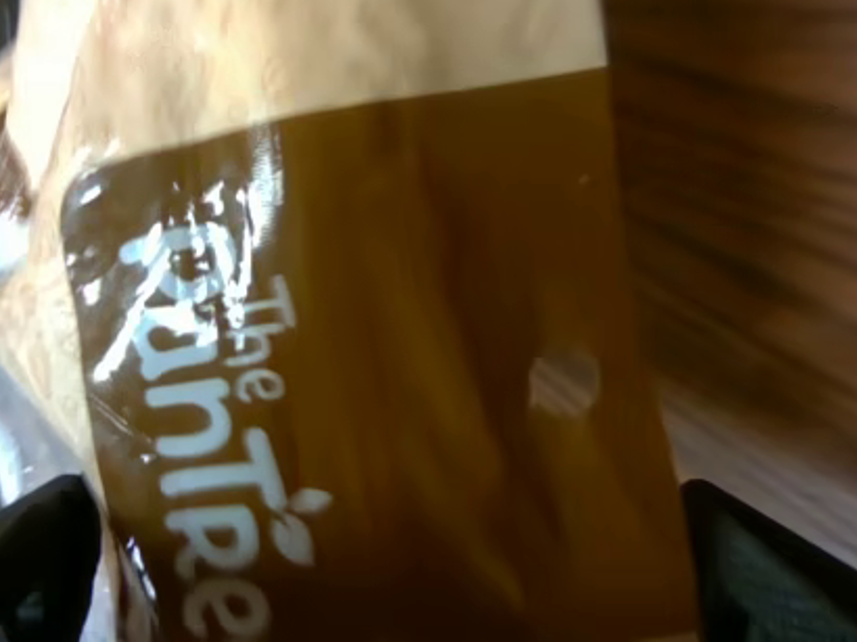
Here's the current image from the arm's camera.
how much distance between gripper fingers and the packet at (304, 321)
Around 33 millimetres, I'd say.
